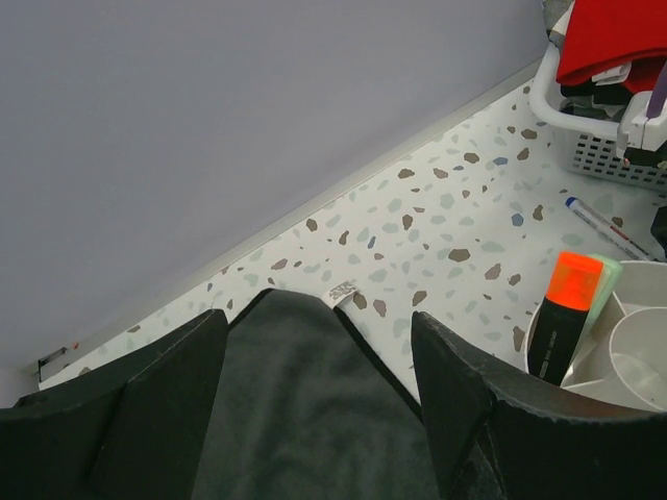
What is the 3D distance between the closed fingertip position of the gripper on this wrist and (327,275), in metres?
0.301

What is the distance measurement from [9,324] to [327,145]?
0.407 metres

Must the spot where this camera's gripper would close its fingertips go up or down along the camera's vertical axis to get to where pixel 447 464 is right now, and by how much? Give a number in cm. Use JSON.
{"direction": "down", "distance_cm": 3.0}

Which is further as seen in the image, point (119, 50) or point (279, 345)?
point (279, 345)

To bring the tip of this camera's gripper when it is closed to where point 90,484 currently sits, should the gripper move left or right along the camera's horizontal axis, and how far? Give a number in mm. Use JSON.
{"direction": "left", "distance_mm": 33}

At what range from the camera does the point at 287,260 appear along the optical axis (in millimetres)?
474

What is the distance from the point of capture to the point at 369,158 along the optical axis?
0.515m

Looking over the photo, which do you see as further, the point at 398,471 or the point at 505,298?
the point at 505,298

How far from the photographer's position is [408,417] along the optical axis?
0.351 m

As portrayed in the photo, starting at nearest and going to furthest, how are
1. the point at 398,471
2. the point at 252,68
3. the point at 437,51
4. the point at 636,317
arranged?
the point at 636,317 → the point at 398,471 → the point at 252,68 → the point at 437,51

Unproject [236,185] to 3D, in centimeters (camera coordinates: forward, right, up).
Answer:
(45.5, -11.7, 7.6)

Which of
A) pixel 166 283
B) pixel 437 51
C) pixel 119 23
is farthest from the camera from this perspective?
pixel 166 283

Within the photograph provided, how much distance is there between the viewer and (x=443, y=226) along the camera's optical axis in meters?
0.439

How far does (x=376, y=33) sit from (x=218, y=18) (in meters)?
0.158

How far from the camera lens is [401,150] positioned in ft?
1.668

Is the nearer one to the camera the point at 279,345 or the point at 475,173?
the point at 279,345

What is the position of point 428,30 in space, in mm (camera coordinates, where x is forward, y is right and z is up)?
(427, 94, 236)

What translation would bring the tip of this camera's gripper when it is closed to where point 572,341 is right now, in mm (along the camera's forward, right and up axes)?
(115, 160, -33)

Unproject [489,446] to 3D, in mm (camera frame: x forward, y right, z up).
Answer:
(77, 28, -37)

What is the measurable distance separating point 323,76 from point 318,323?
9.80 inches

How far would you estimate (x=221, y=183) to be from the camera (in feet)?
1.455

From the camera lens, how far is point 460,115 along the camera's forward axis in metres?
0.513

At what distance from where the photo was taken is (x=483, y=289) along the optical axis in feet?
1.292

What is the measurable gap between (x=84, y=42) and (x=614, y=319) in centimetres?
41.0

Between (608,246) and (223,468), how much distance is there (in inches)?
16.38

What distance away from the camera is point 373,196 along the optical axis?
0.486m
